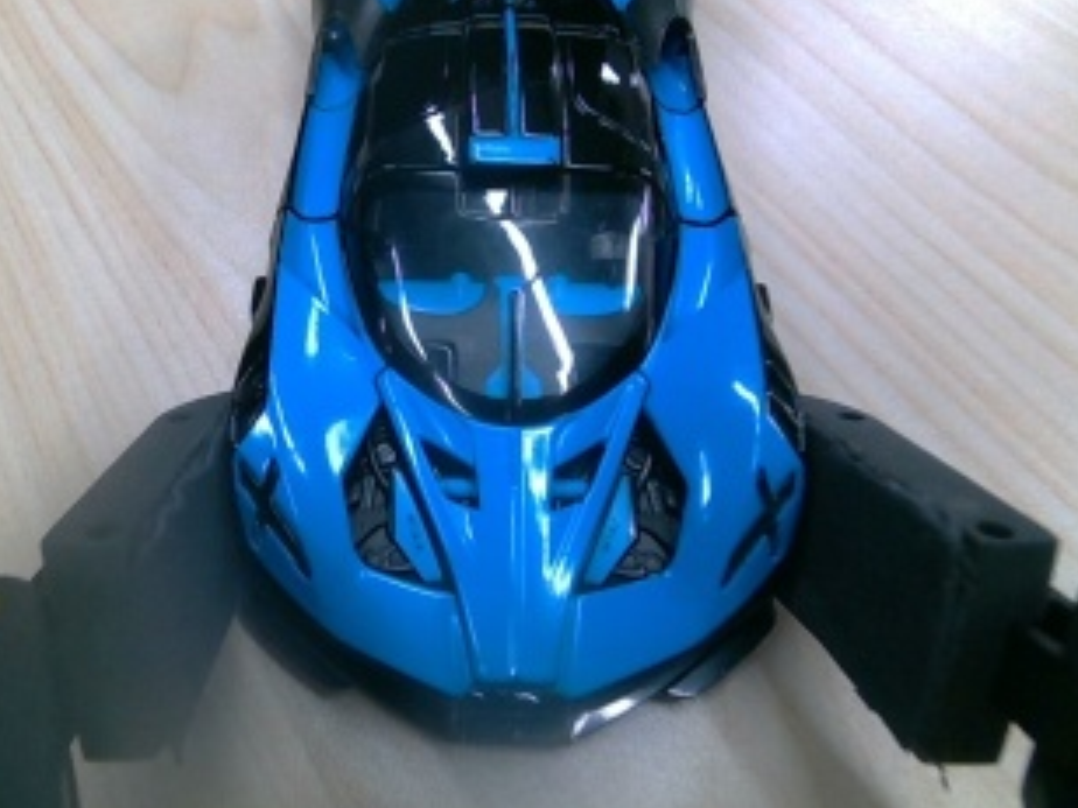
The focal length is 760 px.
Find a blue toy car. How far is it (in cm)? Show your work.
Pixel: (516, 424)
Edge pixels: (243, 358), (782, 358)
Size in the image = 782 − 243 = 539 px
Real size ≈ 5.7 cm
Distance = focal length × real size / size in the image = 760 × 5.7 / 539 = 8.0 cm
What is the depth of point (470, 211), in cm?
8.0
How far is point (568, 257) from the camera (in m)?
0.08
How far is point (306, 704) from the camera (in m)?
0.10
